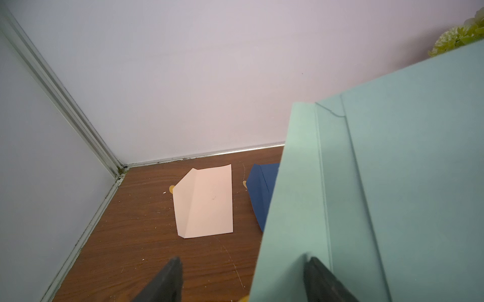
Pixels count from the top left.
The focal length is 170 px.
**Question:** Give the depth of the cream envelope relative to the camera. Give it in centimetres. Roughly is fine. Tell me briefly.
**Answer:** The cream envelope lies at roughly 48 centimeters from the camera.

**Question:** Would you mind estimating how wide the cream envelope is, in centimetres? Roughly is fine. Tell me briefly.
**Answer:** The width across the cream envelope works out to 15 centimeters.

